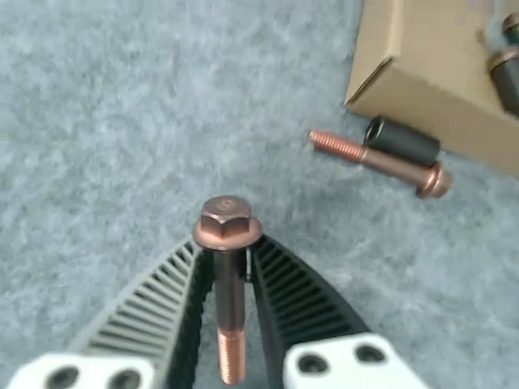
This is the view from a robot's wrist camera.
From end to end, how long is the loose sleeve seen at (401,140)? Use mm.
37
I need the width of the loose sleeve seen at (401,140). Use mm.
16
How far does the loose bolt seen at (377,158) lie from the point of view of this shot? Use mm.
186
